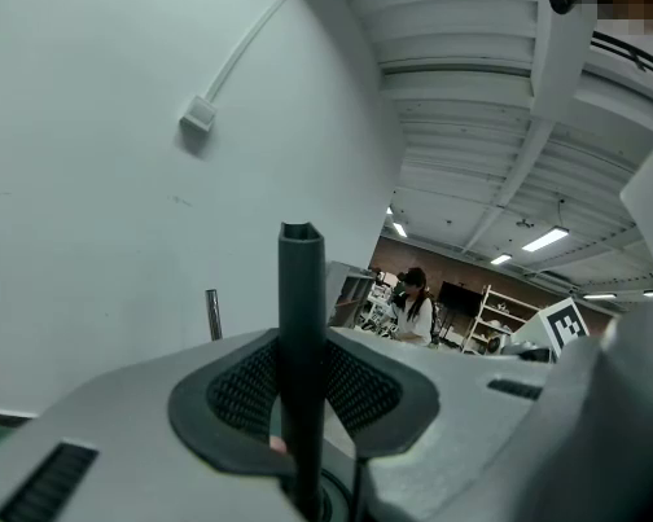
How far does the camera sit from the spot at [460, 84]? Roughly is fine.
Answer:
~93 centimetres.
In terms of distance to the camera, which is greater: the spot at [454, 266] or the spot at [246, 214]?
Answer:
The spot at [454, 266].
Need the farther of the spot at [206, 174] and the spot at [257, 279] from the camera.
Answer:
The spot at [257, 279].
What's the z-distance of the spot at [198, 289] from the camera? Roughly is fine.
Answer:
~65 centimetres.
